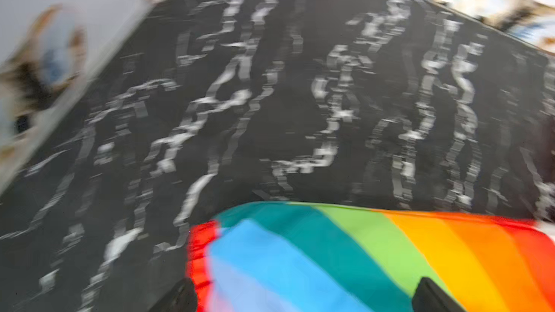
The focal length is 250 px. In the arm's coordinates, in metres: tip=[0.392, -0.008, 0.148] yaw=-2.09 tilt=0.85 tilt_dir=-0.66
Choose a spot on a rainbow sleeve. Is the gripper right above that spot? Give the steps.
Rainbow sleeve: at (326, 281)
Where the gripper would land: (287, 273)
Offset right in the image ≈ 0.033 m
Offset up in the image ≈ -0.007 m
Image right, in the arm's axes = (cos(yaw), sin(yaw)) = (cos(-2.09), sin(-2.09)) = (-0.496, -0.868)
Image up, in the arm's axes = (-sin(yaw), cos(yaw)) = (0.868, -0.496)
Move = offset right × image right + offset up × image up = 0.033 × (-0.496, -0.868) + (-0.007) × (0.868, -0.496) = (-0.022, -0.025) m
New position = tip + move = (0.392, -0.008) + (-0.022, -0.025) = (0.370, -0.033) m
Distance to move = √((-0.022)² + (-0.025)²) = 0.033 m
Lined up (within 0.02 m)? 0.033 ≥ 0.02, so no
